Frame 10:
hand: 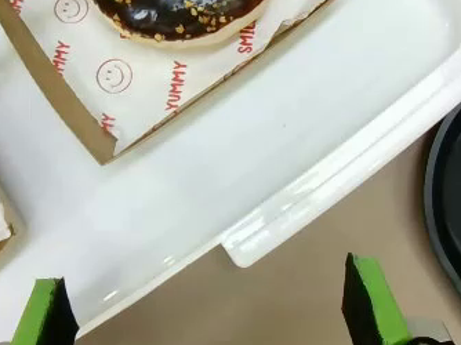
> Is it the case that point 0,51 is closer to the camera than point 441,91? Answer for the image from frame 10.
no
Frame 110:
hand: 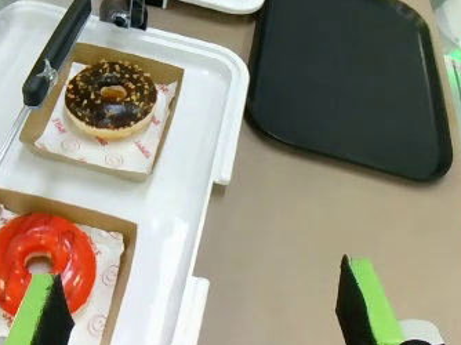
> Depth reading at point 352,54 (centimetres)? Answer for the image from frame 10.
23.6 cm
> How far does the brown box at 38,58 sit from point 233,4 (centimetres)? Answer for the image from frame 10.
10.1 cm
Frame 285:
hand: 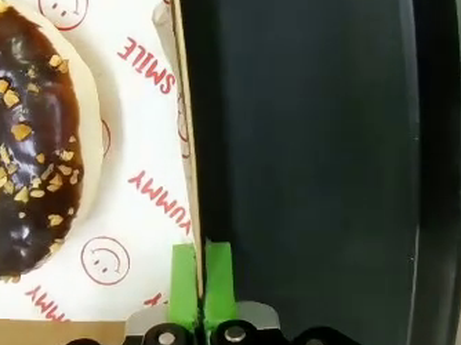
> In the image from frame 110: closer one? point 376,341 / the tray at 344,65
point 376,341
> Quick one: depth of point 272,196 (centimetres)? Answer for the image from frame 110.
50.3 cm
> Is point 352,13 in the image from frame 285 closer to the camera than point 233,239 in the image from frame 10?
yes
